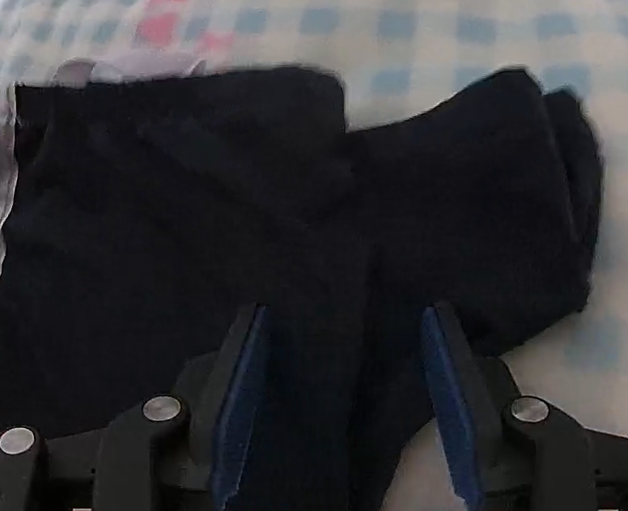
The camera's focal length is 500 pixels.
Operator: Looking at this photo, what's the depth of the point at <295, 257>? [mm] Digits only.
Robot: 127
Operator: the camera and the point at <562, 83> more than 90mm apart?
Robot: Yes
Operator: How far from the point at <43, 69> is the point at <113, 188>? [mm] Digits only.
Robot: 147
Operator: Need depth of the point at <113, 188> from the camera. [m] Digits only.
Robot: 0.141
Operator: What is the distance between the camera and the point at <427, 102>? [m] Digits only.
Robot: 0.153
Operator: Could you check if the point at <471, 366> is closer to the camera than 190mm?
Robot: Yes
